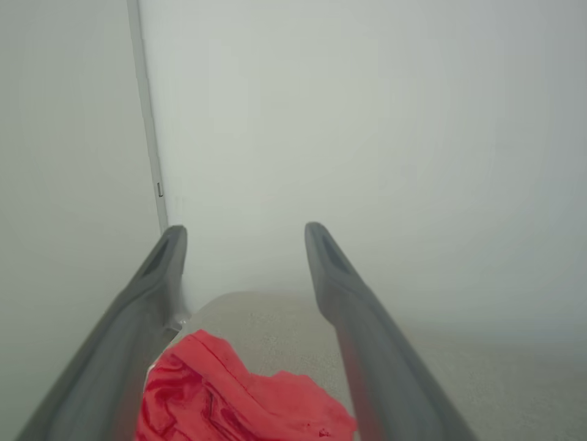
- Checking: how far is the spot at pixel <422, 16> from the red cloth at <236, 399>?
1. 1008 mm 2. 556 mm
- 2. 556 mm
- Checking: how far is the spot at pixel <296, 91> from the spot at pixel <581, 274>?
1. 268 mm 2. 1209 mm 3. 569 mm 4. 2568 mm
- 3. 569 mm
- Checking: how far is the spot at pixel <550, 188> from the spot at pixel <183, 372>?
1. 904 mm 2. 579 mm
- 2. 579 mm
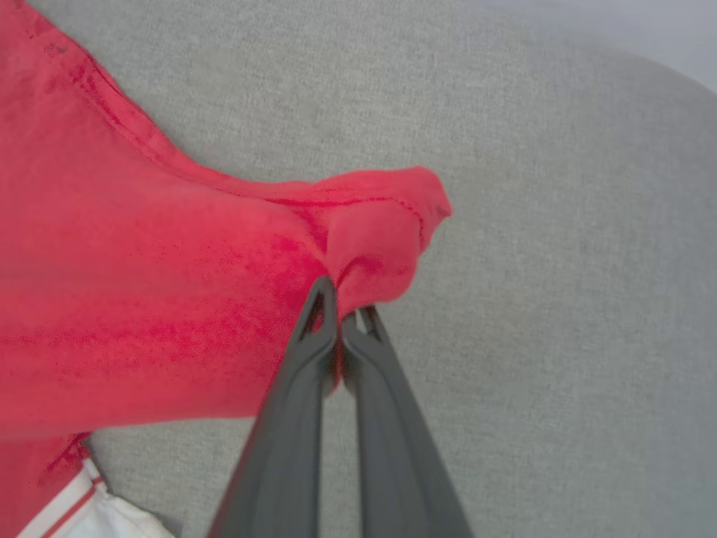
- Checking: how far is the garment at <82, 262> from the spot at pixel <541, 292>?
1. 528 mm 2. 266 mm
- 2. 266 mm
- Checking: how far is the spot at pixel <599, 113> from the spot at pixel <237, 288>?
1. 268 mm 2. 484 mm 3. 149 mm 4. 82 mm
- 1. 268 mm
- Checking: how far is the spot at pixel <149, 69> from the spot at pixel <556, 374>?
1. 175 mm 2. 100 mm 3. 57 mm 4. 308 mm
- 4. 308 mm
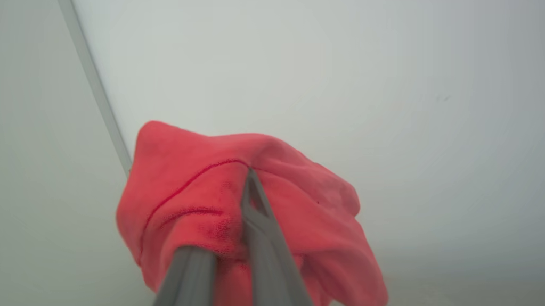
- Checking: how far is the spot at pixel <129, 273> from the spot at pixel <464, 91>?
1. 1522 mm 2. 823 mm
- 2. 823 mm
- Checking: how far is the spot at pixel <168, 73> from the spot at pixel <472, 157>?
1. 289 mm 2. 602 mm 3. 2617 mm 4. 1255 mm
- 2. 602 mm
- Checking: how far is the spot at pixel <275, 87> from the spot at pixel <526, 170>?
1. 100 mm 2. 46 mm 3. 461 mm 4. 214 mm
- 3. 461 mm
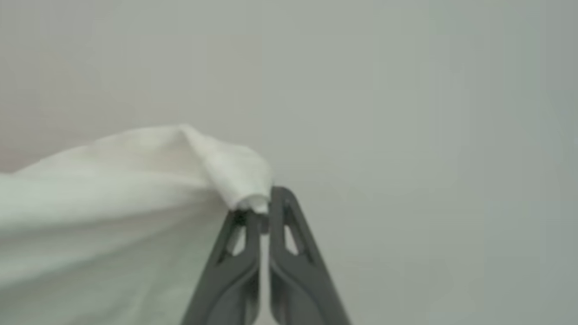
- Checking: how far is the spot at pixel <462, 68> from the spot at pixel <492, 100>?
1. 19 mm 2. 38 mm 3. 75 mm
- 2. 38 mm
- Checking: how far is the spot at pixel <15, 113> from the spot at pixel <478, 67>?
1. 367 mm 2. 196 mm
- 1. 367 mm
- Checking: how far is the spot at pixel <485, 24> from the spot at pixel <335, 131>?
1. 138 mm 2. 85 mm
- 1. 138 mm
